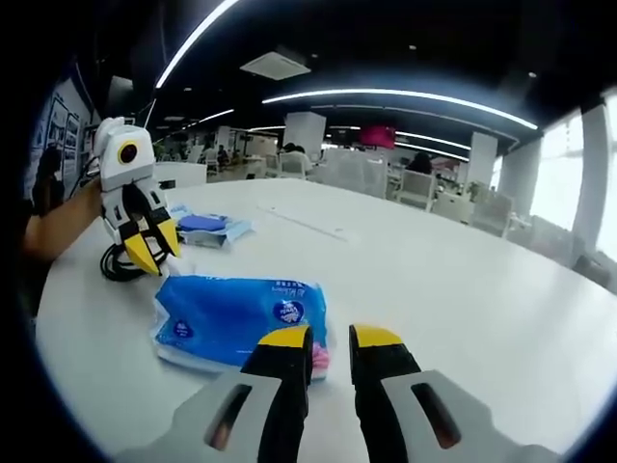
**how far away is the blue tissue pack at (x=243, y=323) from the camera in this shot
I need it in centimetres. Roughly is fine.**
12 centimetres

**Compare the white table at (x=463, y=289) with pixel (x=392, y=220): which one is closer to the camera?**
The white table at (x=463, y=289)

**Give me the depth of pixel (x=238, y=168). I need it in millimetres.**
4692 millimetres

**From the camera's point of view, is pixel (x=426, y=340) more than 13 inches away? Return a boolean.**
False

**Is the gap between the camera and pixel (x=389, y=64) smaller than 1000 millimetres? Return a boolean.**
False

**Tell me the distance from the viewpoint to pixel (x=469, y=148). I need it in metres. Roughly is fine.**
4.11 metres

